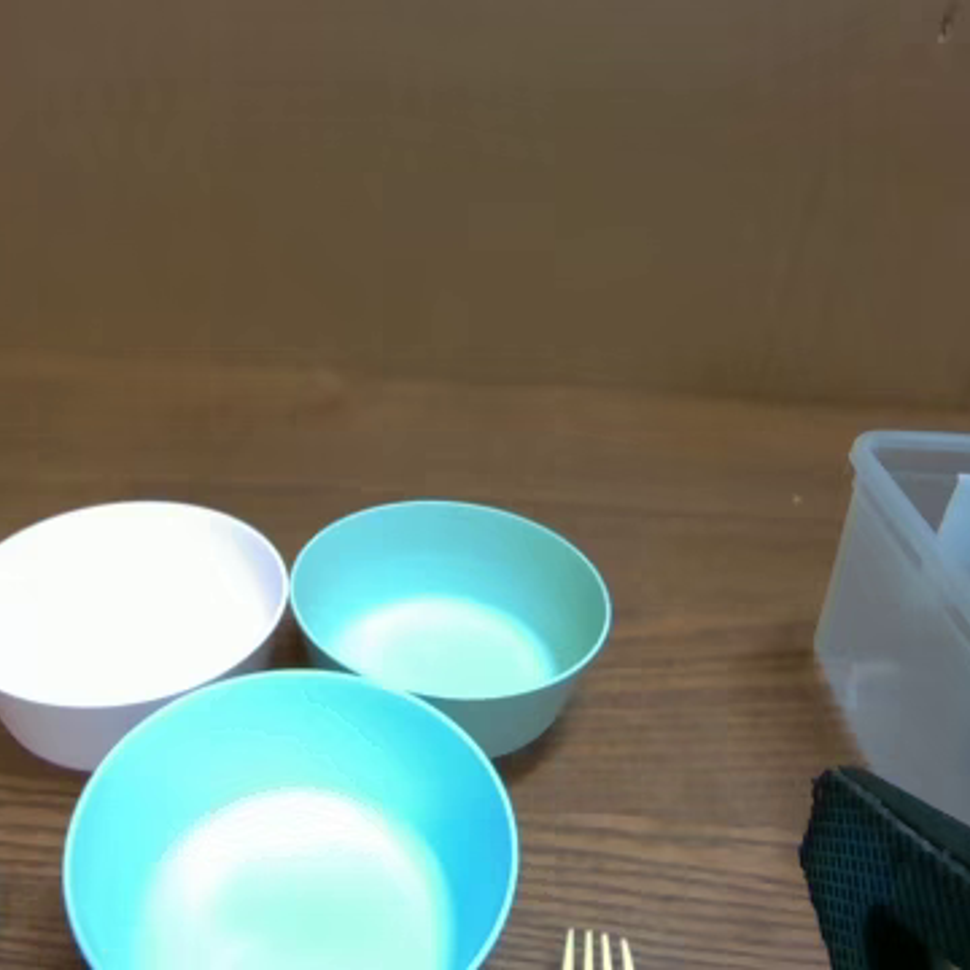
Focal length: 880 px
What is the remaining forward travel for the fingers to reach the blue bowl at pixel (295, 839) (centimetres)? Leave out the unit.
13.0

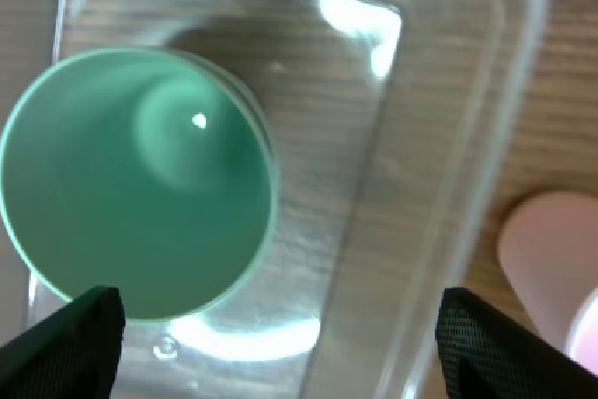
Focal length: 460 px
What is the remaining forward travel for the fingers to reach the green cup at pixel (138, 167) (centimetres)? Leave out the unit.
11.5

